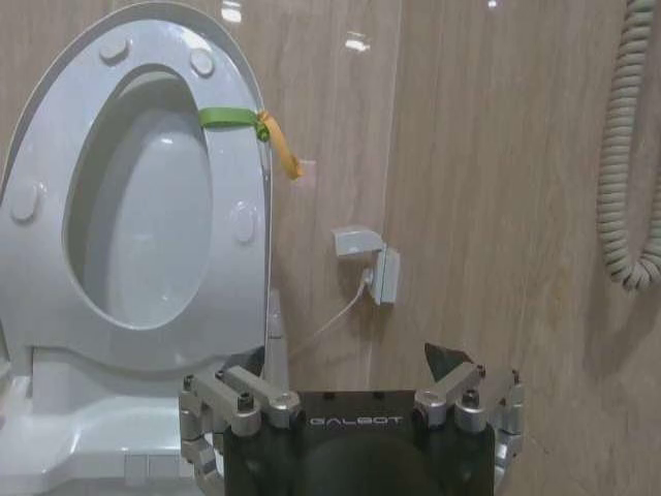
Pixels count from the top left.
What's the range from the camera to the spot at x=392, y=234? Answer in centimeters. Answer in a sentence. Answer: Relative to the camera, the spot at x=392, y=234 sits at a depth of 78.4 centimetres.
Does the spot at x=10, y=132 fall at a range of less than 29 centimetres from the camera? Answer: no
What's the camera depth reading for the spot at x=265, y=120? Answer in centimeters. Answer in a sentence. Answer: The picture puts the spot at x=265, y=120 at a depth of 49.4 centimetres.
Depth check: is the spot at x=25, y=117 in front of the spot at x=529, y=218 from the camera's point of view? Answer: no
